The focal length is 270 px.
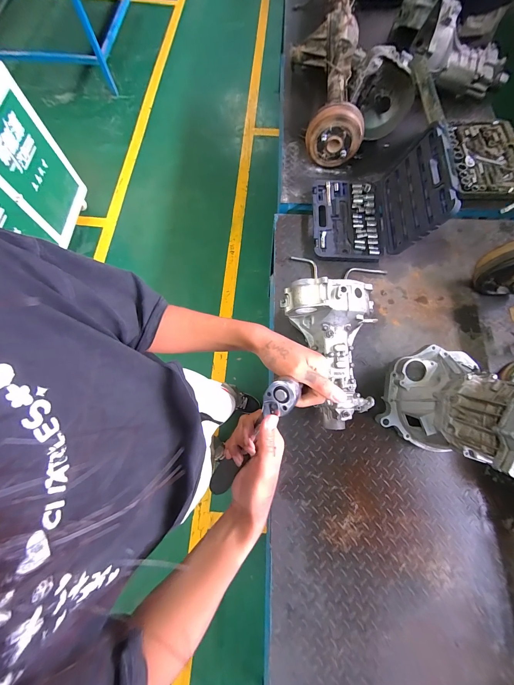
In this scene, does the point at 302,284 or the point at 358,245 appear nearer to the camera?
the point at 302,284

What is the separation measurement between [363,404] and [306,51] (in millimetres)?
1706

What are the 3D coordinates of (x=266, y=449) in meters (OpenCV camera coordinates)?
(0.012, 0.131, 0.331)

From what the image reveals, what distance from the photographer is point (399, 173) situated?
107.7 cm

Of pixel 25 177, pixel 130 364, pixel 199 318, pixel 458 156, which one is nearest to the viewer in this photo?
pixel 130 364

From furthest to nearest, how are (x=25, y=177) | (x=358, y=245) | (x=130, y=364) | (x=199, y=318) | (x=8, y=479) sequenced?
(x=25, y=177) → (x=358, y=245) → (x=199, y=318) → (x=130, y=364) → (x=8, y=479)

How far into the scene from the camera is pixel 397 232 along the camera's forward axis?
41.20 inches

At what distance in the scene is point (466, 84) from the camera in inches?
51.87

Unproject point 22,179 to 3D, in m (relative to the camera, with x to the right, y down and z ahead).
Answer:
(-1.240, -0.861, 1.431)

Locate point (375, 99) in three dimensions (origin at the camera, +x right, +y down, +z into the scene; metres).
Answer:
(0.540, -1.105, 1.233)

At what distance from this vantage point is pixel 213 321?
41.0 centimetres

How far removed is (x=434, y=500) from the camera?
856 millimetres

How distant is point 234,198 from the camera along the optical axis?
209.9 centimetres

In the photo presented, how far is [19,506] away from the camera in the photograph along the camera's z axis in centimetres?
20.1

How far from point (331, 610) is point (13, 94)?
2455 mm

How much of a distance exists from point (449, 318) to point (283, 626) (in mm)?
1151

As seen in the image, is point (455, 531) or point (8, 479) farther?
point (455, 531)

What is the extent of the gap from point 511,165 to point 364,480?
4.867 ft

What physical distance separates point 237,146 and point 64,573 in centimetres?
265.3

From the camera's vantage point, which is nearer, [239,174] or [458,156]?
[458,156]

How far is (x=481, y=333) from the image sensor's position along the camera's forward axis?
1.03 m

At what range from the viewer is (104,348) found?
1.090 feet

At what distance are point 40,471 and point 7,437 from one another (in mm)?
38
